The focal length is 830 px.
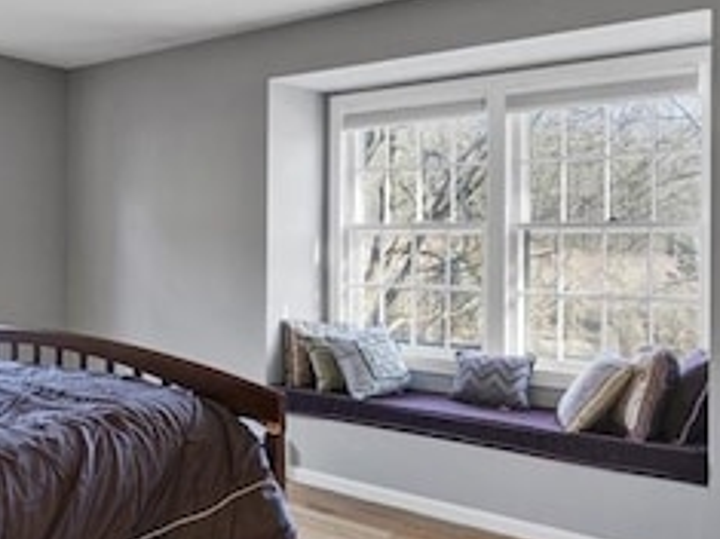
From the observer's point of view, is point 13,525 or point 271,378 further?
point 271,378

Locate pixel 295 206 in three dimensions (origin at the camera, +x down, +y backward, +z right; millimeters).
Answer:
(-350, -4570, -352)

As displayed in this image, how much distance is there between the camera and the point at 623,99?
371cm

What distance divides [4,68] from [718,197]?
4148 millimetres

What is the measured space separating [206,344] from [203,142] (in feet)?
3.78

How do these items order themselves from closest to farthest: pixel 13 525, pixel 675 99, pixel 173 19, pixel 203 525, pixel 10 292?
pixel 13 525 → pixel 203 525 → pixel 675 99 → pixel 173 19 → pixel 10 292

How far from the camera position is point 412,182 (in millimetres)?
4465

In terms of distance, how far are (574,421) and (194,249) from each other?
2392mm

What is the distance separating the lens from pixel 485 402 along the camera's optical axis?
3.95m

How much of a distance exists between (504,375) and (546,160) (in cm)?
104

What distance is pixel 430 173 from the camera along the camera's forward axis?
437cm

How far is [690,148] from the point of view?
3.53 metres

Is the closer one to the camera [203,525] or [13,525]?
[13,525]

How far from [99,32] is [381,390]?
2452 millimetres

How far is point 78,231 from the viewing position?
17.6 ft

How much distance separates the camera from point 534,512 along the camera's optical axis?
3484 millimetres

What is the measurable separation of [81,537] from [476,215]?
9.27ft

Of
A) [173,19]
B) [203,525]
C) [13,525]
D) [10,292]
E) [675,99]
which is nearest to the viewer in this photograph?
[13,525]

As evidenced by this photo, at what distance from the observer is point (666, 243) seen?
3.62 meters

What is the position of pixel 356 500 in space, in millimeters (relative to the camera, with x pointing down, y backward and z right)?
(1109, -4027, -13)

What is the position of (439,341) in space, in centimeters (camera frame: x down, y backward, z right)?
(37, -436, 42)

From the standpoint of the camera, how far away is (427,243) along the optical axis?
173 inches

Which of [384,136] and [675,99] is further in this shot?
[384,136]
